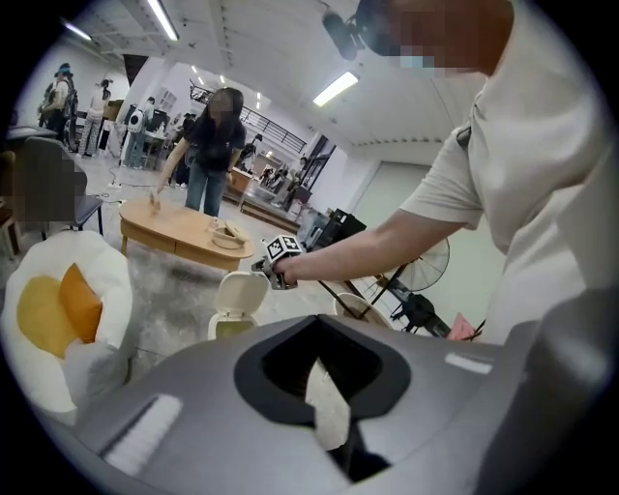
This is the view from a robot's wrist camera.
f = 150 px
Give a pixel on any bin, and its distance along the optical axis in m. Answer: (230, 320), 0.53 m
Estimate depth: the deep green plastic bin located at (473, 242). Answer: I can't see the deep green plastic bin here.
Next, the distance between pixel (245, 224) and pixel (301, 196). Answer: 2.23 m.
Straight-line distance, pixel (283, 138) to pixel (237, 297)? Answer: 6.68 m.
